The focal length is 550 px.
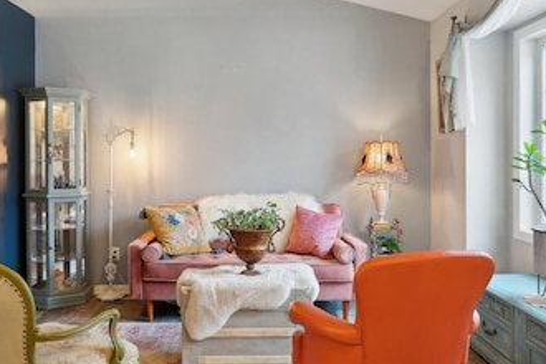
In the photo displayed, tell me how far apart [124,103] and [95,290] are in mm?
1889

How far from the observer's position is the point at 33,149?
4.93 metres

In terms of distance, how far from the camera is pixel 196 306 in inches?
125

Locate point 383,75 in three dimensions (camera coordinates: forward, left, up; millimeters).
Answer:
(5618, -1106, 1072)

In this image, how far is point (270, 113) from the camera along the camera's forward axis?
5.59 m

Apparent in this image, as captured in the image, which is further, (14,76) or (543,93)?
(14,76)

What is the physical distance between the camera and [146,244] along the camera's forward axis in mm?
4645

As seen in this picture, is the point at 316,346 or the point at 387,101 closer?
the point at 316,346

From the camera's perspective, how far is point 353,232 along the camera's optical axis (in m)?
5.66

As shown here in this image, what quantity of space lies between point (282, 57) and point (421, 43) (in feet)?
4.61

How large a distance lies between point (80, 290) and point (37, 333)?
2.99 metres

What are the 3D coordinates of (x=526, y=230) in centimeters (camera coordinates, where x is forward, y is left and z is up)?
(429, -197, -38)

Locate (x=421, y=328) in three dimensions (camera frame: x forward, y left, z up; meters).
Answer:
(2.05, -0.55, -0.55)

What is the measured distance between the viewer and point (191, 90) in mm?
5556

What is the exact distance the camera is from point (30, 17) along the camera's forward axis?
541 centimetres

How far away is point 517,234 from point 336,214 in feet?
4.93

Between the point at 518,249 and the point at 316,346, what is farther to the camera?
the point at 518,249

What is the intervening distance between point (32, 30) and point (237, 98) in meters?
2.13

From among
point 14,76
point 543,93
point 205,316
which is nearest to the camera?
point 205,316

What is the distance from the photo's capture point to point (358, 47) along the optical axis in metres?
5.62

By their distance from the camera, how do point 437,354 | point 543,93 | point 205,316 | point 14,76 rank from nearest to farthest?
point 437,354, point 205,316, point 543,93, point 14,76

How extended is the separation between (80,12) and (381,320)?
187 inches

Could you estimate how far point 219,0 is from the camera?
18.3 feet
